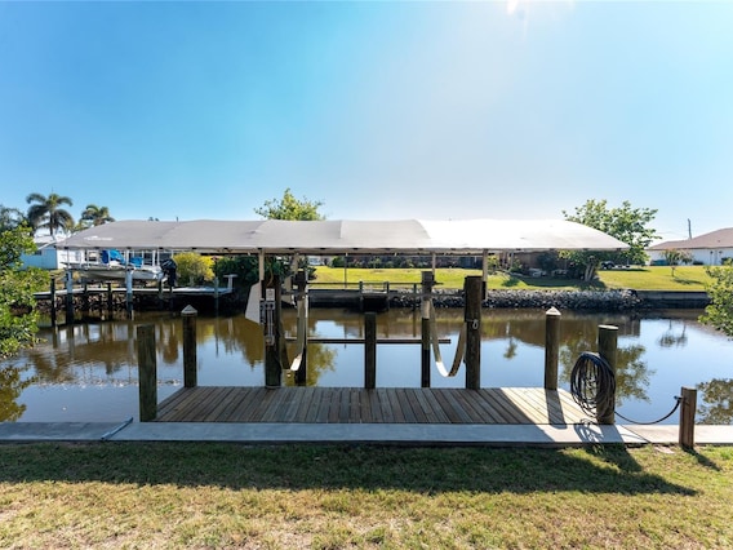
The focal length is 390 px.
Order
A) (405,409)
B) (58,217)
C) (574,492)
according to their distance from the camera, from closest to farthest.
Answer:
(574,492)
(405,409)
(58,217)

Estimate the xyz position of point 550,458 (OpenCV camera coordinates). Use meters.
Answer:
(1.73, 1.75, 3.78)

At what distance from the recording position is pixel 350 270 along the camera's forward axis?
102 ft

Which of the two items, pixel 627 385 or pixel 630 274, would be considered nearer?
pixel 627 385

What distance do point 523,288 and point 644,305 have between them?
21.4ft

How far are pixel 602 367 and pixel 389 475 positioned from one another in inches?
112

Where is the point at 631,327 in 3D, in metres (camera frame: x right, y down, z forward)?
(11.44, 2.28, 17.45)

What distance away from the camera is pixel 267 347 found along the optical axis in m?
5.66

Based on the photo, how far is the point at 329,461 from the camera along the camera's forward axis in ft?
11.8

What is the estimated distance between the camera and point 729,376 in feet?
32.1

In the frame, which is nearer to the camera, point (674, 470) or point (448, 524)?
point (448, 524)

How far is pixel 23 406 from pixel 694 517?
9449mm

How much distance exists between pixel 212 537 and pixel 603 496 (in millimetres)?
2922

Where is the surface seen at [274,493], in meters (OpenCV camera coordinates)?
(-0.73, 1.72, 3.03)

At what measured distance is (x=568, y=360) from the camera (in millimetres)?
10969

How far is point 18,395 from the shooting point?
731cm

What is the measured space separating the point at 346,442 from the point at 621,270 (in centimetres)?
3681

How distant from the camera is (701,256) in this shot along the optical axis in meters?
47.4

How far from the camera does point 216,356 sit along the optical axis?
35.1 feet

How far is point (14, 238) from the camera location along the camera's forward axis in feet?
25.5

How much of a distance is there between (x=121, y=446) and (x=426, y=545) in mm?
3110

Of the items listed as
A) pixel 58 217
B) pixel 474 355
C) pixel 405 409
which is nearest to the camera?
pixel 405 409

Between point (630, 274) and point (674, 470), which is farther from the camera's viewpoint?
point (630, 274)
